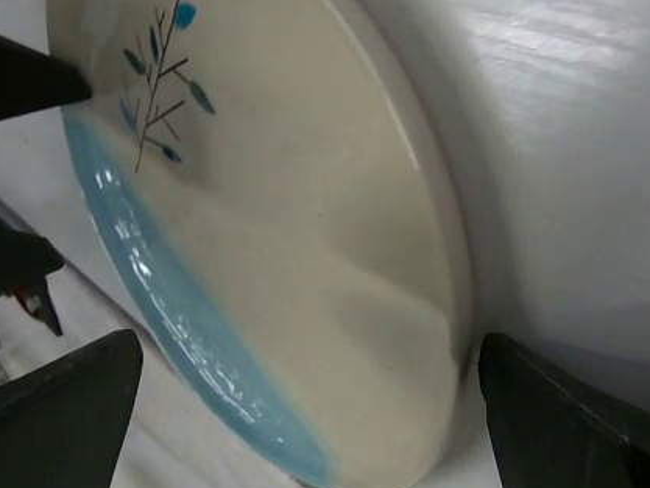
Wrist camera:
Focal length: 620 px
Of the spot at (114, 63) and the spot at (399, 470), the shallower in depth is the spot at (399, 470).
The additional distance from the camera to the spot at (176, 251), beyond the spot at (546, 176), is 14 centimetres.
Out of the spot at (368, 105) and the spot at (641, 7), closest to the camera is the spot at (641, 7).
